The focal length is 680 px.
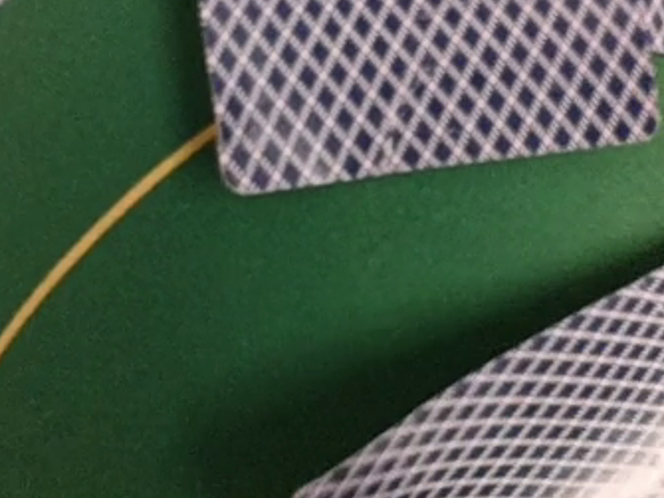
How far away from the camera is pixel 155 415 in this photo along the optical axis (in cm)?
9.4

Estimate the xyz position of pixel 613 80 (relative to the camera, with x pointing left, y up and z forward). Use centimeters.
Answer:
(-3.8, 2.3, 8.4)

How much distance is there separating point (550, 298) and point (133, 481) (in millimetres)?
68

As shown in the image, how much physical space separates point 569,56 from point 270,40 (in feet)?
0.131

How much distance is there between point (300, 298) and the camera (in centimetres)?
9.3

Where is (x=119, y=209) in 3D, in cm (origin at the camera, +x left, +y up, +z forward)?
(3.0, 0.5, 9.1)

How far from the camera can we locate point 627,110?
0.277 ft

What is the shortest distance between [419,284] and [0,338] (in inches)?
2.45

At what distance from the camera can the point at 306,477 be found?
0.096m

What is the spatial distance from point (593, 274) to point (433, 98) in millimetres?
36

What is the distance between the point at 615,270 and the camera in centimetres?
9.5

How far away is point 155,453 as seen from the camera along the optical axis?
95mm

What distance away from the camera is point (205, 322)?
0.306ft

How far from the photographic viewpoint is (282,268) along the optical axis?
0.305ft

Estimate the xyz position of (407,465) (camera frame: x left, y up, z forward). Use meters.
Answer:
(-0.010, -0.029, 0.088)

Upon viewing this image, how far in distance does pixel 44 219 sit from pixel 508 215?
0.217 ft

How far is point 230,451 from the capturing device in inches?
3.76
